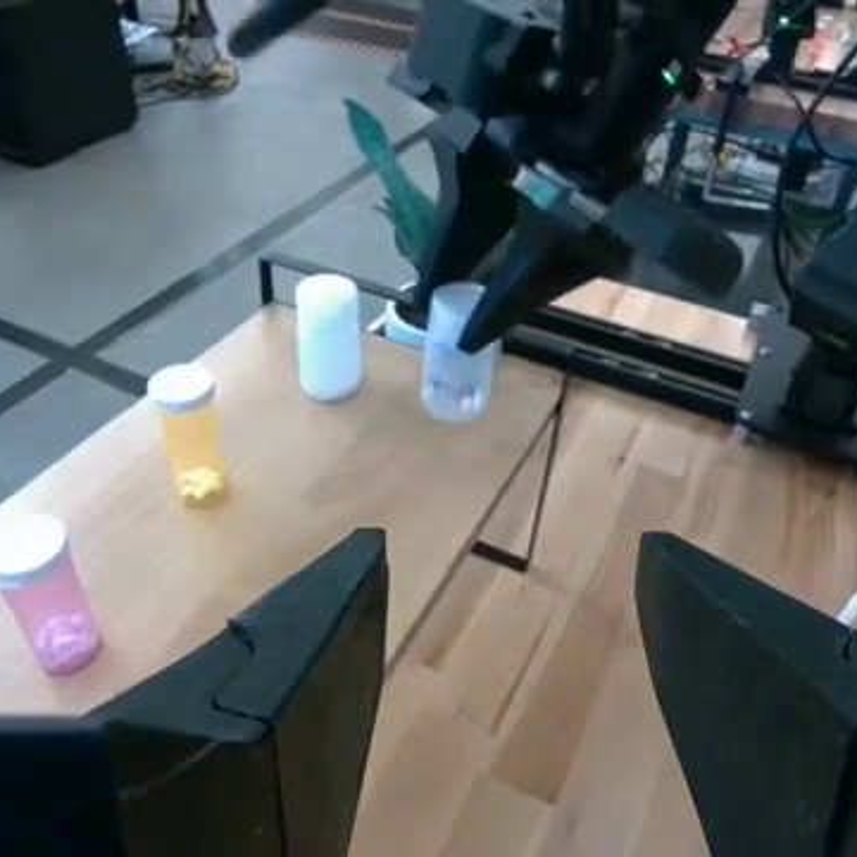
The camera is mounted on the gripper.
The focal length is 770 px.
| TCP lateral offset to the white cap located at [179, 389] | 12.8 cm to the left |
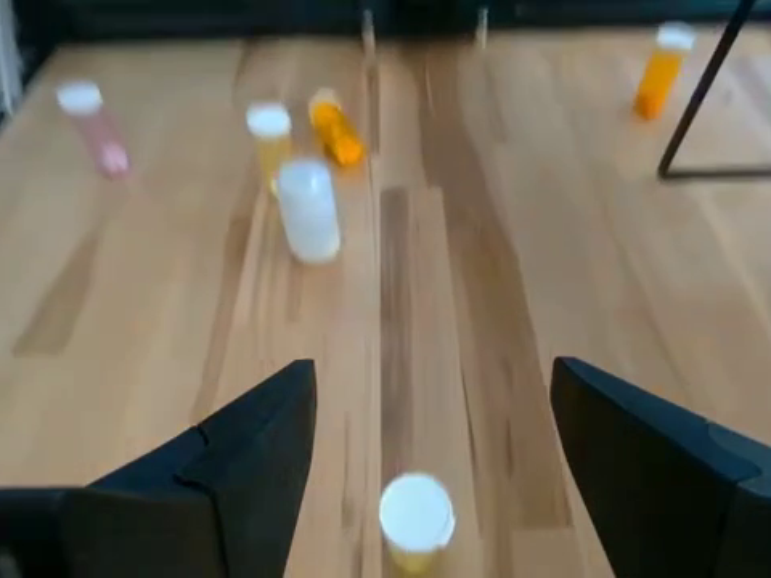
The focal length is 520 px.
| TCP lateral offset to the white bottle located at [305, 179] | 6.0 cm to the left |
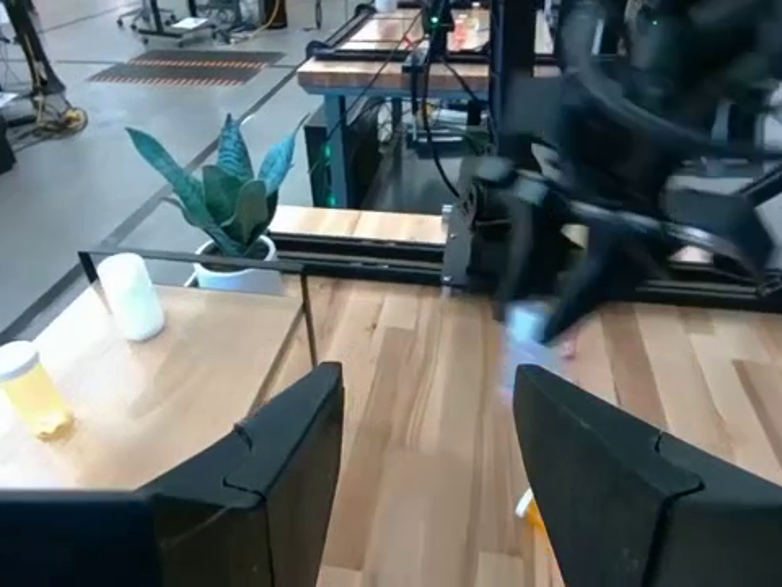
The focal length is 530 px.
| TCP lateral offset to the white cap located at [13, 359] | 23.1 cm to the left |
